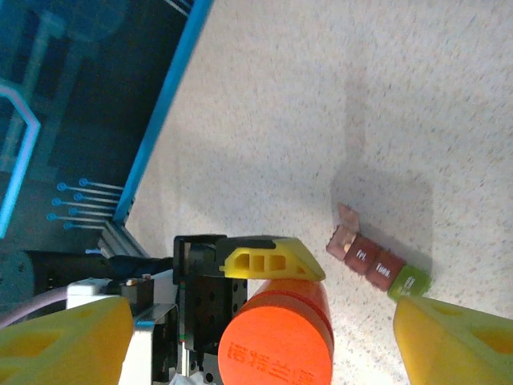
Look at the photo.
<question>The bottle cap near column 276, row 349: lateral and vertical shift needed to align the TCP?
A: right: 0 inches and up: 2 inches
B: right: 0 inches and down: 2 inches</question>
<answer>B</answer>
<question>Left of the end effector or right of it, where's the strip near column 377, row 265?
A: left
B: right</question>
<answer>B</answer>
<question>Say the depth of the bottle cap near column 276, row 349.
A: 11 inches
B: 5 inches</question>
<answer>B</answer>
<question>How far forward must the end effector still travel before its fingertips come level with the strip near column 377, row 265?
A: 8 inches
B: 54 inches
C: 15 inches
D: 29 inches</question>
<answer>A</answer>
